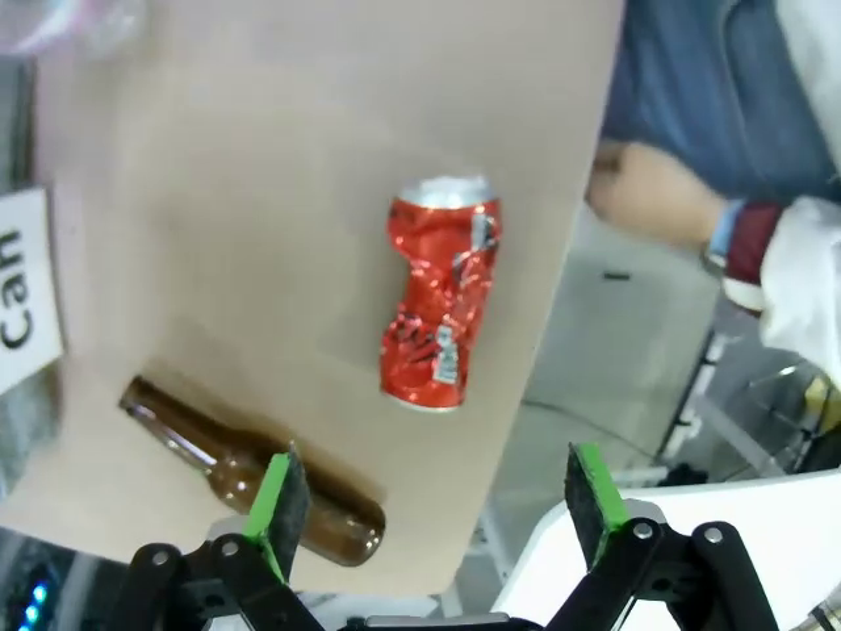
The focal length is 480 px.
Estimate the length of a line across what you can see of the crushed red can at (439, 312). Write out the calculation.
True size ≈ 12.4 cm
Edges: (434, 411), (446, 177)
Size in pixels = √((446 − 434)² + (411 − 177)²) = 234 px
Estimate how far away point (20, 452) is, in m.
0.22
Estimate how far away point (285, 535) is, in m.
0.12
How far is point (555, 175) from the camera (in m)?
0.27
